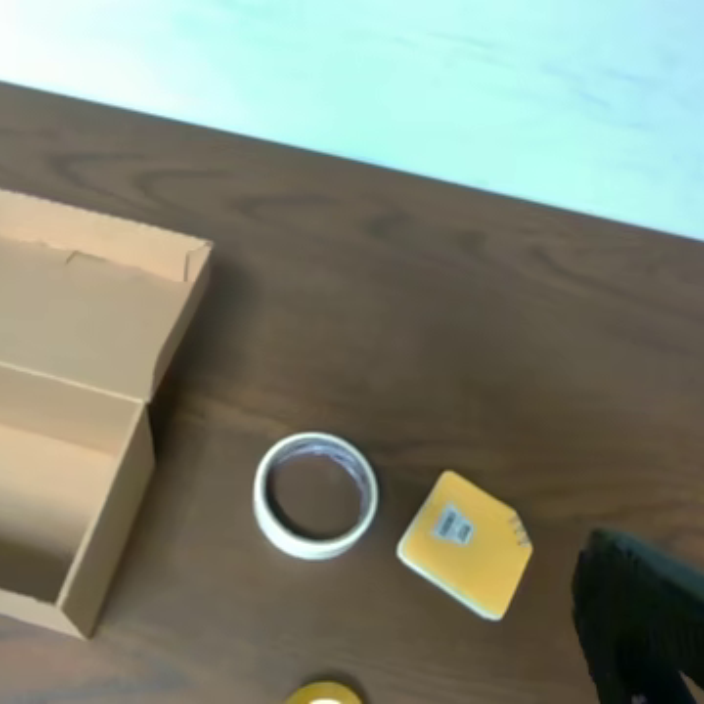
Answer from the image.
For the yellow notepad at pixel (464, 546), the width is 0.082 m.
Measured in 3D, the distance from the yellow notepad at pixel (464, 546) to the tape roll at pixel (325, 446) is 0.122 m.
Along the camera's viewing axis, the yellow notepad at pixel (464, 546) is 0.455 m out.
